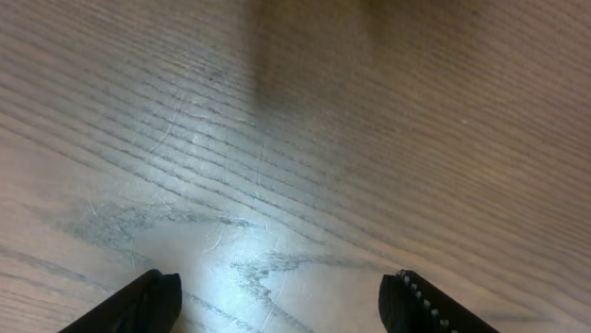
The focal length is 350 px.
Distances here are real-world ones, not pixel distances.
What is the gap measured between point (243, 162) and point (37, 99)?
0.109 meters

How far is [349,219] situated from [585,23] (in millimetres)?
156

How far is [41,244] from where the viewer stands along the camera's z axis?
0.643 feet

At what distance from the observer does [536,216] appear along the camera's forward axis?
216mm

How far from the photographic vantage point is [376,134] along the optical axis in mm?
189

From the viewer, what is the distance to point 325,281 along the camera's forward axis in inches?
8.69

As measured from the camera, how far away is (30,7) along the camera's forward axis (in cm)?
15.4

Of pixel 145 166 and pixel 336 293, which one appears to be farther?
pixel 336 293

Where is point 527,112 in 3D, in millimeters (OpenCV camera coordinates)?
(126, -30, 192)

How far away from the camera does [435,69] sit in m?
0.180

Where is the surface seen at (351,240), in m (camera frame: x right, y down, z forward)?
(0.034, 0.045, 0.212)

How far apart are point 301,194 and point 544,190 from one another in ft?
0.478

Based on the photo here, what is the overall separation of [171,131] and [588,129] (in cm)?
23.0

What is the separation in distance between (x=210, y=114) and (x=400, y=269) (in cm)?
15.1

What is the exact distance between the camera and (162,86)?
171 millimetres

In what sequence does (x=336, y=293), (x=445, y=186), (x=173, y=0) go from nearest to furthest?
(x=173, y=0) → (x=445, y=186) → (x=336, y=293)

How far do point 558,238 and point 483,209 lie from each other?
59mm

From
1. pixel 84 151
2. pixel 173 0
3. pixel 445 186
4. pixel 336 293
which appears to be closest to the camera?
pixel 173 0

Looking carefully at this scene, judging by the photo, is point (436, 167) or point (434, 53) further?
point (436, 167)

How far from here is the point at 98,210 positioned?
0.191 metres

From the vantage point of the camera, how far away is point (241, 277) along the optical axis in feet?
0.704

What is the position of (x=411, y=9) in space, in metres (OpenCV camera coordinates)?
(0.056, -0.076, 0.169)

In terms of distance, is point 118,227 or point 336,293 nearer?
point 118,227
